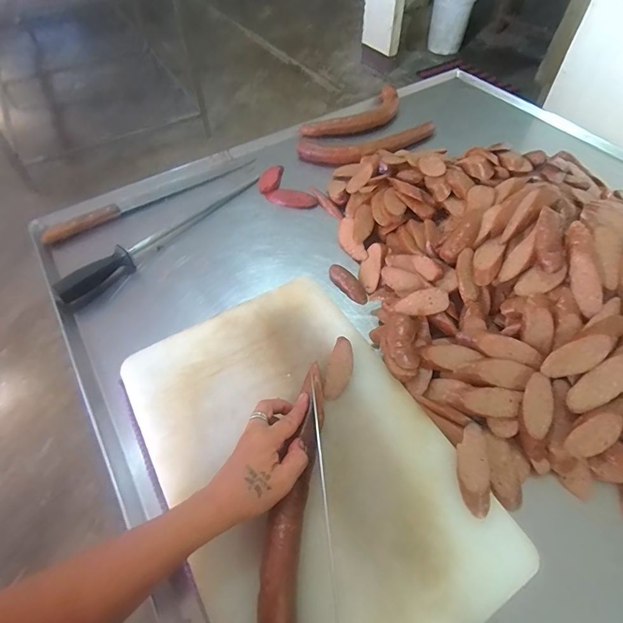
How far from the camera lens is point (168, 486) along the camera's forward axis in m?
0.412

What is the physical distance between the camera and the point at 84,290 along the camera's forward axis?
58.9cm

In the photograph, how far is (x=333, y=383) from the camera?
47.6 centimetres

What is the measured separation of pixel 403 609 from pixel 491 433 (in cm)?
20.4

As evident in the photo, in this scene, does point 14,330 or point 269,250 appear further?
point 14,330

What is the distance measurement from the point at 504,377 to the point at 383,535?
8.79 inches

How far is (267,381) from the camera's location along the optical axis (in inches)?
19.19

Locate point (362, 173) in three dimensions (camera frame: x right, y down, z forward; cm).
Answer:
(9.6, -26.4, 72.8)

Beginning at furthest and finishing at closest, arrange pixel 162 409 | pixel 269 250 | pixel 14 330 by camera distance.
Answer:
pixel 14 330 > pixel 269 250 > pixel 162 409

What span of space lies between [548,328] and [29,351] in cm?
177.1

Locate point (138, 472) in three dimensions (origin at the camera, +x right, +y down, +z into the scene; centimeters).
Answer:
(-19.8, 18.5, 43.8)

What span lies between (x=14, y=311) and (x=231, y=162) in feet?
4.328

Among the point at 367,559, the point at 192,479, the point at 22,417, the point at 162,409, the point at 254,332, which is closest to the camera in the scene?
the point at 367,559

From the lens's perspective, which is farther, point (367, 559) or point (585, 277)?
point (585, 277)

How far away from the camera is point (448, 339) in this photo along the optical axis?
513 mm

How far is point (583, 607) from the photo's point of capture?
393 millimetres

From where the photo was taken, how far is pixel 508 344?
46.0cm

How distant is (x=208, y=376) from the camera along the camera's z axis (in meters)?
0.494

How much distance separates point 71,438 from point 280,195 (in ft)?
3.799

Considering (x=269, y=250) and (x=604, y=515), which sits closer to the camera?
(x=604, y=515)

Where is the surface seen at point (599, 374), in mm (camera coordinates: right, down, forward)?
(326, 72, 432)

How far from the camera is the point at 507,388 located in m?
0.446

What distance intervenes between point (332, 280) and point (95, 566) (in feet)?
1.466
